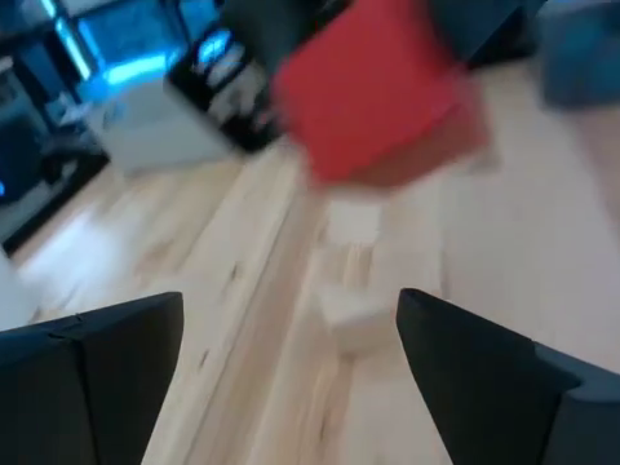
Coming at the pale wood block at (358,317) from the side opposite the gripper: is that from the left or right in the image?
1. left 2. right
2.
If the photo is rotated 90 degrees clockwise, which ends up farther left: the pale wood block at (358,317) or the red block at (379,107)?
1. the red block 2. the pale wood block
2.
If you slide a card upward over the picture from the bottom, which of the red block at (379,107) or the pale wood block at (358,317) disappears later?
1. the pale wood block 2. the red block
2.
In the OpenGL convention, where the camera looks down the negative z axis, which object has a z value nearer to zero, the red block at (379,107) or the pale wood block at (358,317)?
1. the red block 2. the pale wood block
1.
